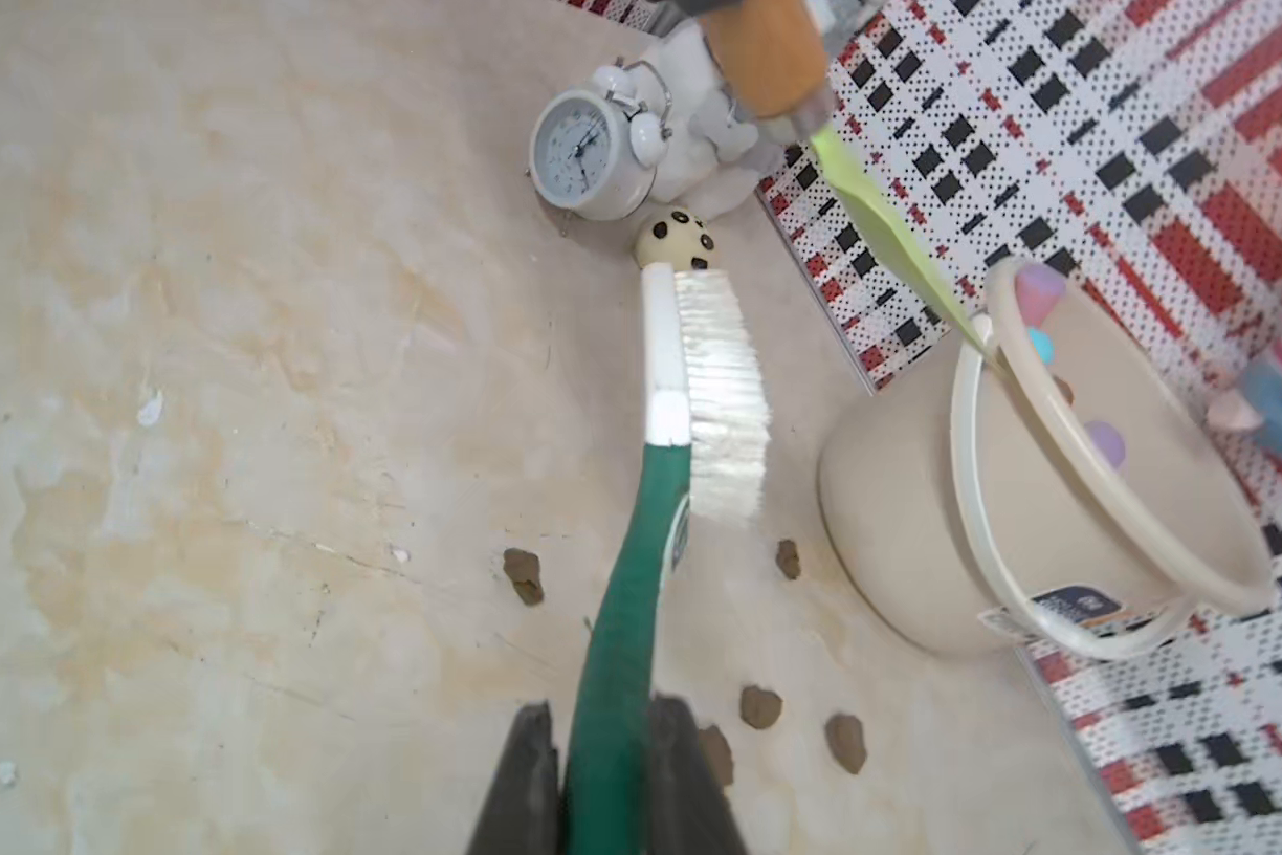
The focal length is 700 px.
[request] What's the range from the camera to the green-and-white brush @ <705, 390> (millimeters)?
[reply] 162 millimeters.
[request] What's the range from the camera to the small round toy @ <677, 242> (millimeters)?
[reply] 519 millimeters.
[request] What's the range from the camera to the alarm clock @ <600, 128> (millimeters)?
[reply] 472 millimeters.
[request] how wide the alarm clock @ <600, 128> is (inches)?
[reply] 3.6 inches.
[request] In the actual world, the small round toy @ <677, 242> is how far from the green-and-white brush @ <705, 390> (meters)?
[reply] 0.369 meters.
